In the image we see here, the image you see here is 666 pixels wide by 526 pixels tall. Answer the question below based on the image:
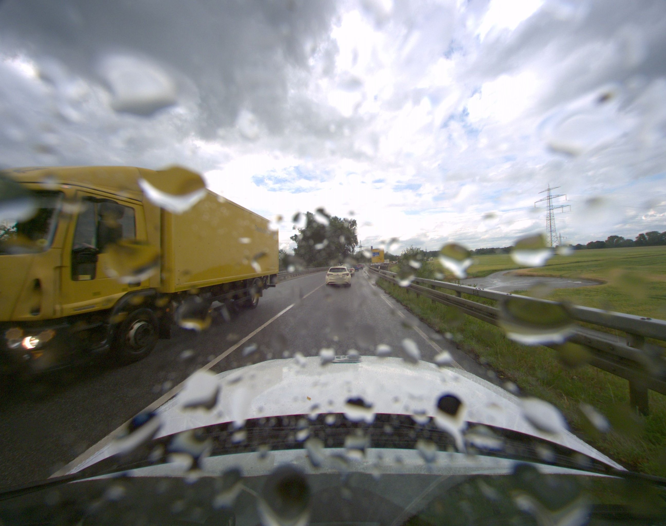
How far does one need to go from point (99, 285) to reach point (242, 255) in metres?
3.92

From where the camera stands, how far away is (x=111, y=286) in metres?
3.81

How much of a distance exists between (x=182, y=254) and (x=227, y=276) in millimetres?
1638

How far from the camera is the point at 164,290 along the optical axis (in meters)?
4.65

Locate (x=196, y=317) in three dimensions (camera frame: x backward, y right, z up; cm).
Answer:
(-564, -318, -125)

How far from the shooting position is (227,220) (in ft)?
21.8

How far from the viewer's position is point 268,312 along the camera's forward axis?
8035mm

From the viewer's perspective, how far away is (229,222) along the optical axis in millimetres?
6810

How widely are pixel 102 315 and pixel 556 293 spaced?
3933cm

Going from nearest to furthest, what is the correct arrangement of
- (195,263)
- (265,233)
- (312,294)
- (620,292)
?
(195,263), (265,233), (312,294), (620,292)

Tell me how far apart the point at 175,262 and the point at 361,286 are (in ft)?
45.1

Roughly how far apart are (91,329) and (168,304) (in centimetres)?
113

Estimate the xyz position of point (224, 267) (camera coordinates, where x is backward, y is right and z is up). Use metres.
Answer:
(-6.42, -2.93, -0.15)

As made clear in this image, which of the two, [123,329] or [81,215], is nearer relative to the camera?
[123,329]

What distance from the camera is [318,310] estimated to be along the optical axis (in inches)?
328

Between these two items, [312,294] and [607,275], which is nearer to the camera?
[312,294]

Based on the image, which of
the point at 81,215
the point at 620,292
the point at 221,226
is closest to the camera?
the point at 81,215

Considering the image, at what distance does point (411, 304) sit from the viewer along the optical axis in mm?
8683

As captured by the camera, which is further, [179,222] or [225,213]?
[225,213]

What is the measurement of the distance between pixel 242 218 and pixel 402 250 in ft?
51.0

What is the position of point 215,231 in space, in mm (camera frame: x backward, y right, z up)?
(-6017, -2952, 724)

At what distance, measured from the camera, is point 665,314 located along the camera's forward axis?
62.1ft

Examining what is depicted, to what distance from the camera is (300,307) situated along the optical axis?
8.96 meters
